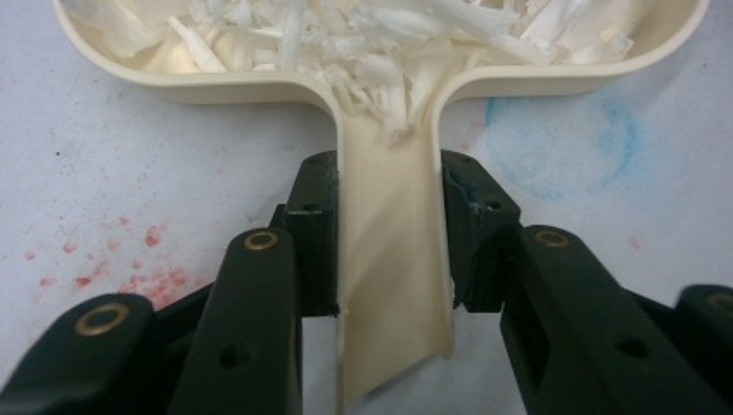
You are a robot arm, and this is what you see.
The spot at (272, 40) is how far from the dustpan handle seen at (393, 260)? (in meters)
0.064 meters
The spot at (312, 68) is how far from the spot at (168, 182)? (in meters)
0.059 meters
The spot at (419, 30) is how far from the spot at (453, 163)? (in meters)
0.034 meters
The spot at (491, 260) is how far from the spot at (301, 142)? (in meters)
0.069 meters
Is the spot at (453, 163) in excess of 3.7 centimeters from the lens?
Yes
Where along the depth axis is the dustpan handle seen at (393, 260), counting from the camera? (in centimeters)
9.2 centimeters
